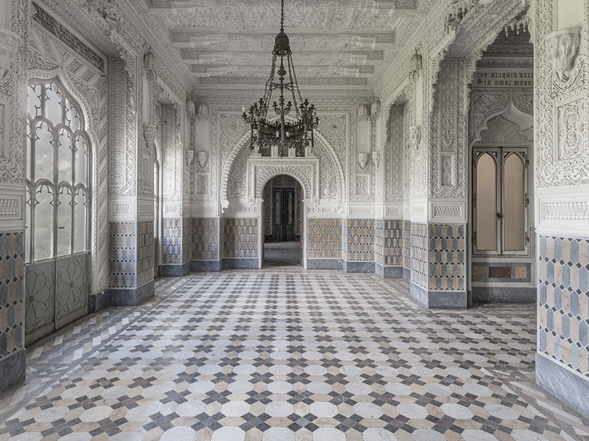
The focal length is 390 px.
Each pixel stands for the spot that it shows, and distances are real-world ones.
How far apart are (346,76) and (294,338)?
18.6 feet

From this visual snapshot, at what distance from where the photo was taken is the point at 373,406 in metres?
2.67

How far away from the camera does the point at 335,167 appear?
8.91 meters

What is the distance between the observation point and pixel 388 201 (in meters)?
8.12

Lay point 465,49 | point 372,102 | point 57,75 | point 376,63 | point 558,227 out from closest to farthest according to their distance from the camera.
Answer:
1. point 558,227
2. point 57,75
3. point 465,49
4. point 376,63
5. point 372,102

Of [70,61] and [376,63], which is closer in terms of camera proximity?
[70,61]

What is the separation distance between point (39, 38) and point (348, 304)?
4949 millimetres

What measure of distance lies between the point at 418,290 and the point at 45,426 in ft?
16.1

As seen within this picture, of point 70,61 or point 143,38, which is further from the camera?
point 143,38

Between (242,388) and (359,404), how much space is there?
0.86m

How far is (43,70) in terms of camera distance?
394 centimetres

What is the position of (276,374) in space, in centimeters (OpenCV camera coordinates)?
(-15, 125, 313)

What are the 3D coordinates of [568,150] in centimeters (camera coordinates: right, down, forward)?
(188, -48, 274)

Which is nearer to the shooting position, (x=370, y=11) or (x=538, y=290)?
(x=538, y=290)

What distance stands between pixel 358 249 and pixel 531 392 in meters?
5.82

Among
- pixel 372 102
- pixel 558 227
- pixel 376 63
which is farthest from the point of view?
pixel 372 102

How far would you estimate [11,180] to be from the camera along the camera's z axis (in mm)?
2697

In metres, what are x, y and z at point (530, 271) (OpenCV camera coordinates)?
(3.52, 0.77, 5.95)

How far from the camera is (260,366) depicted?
331 cm

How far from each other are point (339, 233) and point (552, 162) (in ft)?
20.5

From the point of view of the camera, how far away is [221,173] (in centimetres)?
860

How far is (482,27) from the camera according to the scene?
4.68 meters

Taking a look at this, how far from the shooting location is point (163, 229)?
7.82m
